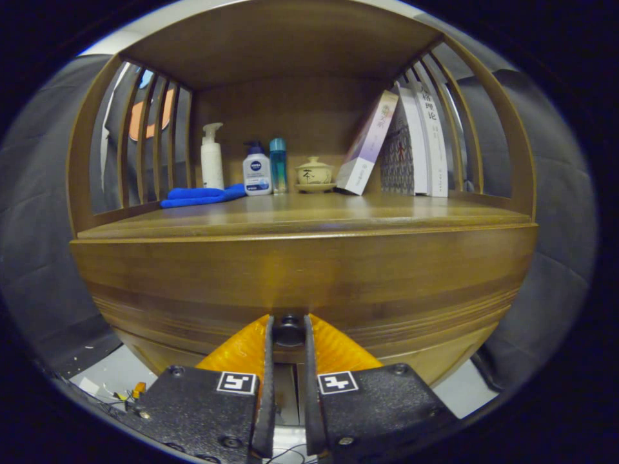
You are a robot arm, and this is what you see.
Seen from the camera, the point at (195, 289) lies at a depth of 13.1 cm.
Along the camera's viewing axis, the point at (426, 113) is 25.8 cm out.
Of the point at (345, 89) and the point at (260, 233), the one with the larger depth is the point at (345, 89).
